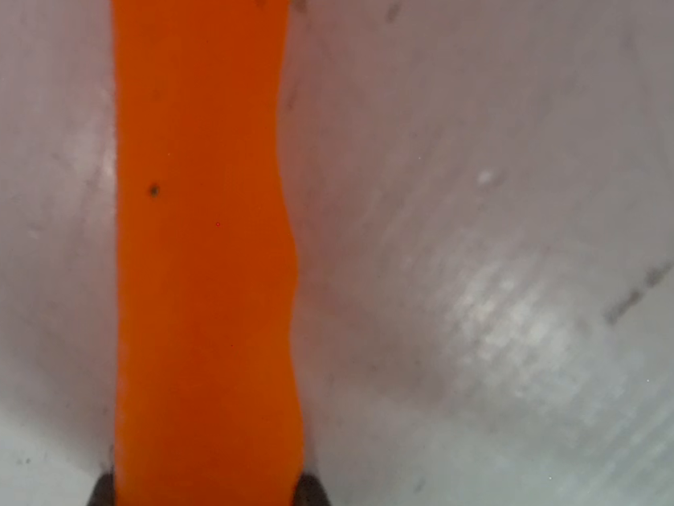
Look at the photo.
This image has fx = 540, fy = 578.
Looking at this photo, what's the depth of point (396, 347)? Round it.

Close to 0.08 m.

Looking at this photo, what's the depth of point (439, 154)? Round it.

Close to 0.07 m.

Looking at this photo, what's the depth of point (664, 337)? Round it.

Close to 0.08 m.

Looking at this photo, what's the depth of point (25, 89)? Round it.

Close to 0.06 m.

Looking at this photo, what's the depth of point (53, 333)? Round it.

Close to 0.08 m.

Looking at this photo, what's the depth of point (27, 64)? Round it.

Close to 0.06 m.

